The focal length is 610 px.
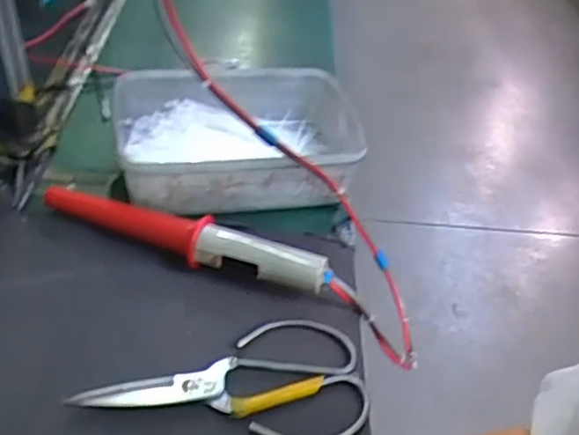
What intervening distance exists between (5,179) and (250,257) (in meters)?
0.244

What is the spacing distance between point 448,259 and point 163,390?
1250 mm

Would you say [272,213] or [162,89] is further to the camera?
[162,89]

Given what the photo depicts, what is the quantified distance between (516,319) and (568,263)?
253 millimetres

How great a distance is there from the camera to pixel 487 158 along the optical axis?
6.278ft

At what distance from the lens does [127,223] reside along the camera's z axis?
20.24 inches

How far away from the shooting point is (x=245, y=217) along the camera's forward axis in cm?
54.8

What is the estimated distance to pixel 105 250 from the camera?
20.24 inches

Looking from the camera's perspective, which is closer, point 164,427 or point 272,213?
point 164,427

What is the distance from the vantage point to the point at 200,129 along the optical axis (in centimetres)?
62.4

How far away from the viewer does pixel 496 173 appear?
6.175 feet

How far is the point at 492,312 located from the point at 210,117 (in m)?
1.055

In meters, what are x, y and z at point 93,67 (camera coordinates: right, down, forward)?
(-0.231, -0.177, 0.719)

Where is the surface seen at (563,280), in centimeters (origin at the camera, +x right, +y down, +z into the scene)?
(69.3, 15.9, 153.8)

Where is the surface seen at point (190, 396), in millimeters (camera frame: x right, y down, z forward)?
(-68, 122, 415)

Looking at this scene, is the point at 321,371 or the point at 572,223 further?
the point at 572,223

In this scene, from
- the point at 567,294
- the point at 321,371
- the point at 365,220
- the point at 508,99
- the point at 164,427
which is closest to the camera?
the point at 164,427

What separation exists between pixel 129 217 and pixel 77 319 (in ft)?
0.315

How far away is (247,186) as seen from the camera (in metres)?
0.537

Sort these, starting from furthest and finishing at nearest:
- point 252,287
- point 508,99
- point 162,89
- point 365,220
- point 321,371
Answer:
point 508,99 > point 365,220 > point 162,89 > point 252,287 > point 321,371

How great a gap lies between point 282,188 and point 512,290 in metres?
1.116

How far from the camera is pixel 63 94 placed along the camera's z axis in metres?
0.696

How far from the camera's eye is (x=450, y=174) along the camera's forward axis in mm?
1729
